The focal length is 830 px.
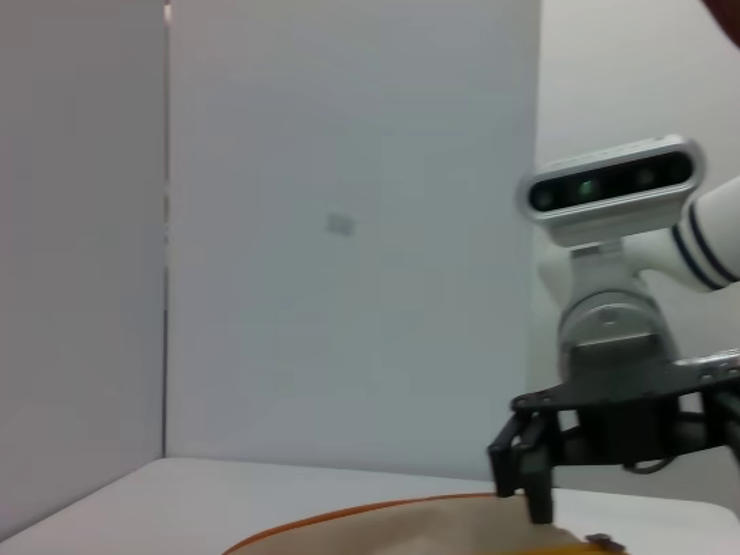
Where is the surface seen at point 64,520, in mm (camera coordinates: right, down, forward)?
(-268, 213, 730)

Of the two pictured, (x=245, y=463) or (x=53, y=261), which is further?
(x=245, y=463)

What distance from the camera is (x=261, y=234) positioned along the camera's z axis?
2.958ft

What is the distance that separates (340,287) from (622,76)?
2.959 feet

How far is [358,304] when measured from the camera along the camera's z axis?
2.912 feet

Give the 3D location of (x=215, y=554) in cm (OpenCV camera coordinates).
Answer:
(-12.3, 22.0, 65.9)

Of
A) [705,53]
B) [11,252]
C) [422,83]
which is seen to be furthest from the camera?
[705,53]

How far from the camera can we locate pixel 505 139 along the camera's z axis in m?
0.853

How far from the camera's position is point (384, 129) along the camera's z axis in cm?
87.1

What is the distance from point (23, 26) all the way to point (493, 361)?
53.1 centimetres

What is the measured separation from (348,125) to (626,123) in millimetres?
839

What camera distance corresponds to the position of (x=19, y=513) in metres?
0.700

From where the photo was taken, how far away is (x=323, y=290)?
0.894 meters

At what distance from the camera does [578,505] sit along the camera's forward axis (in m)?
0.784

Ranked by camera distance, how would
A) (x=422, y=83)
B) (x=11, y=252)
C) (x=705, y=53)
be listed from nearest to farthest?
(x=11, y=252)
(x=422, y=83)
(x=705, y=53)

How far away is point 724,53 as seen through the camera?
152.0cm

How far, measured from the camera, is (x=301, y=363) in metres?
0.904

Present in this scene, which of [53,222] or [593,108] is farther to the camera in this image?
[593,108]

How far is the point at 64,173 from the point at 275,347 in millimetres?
290

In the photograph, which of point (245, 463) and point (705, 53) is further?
point (705, 53)

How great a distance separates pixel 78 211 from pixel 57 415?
0.186m

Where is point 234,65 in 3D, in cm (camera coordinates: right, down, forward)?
(-14.4, -22.6, 89.2)

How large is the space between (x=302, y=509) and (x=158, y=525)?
0.129 m
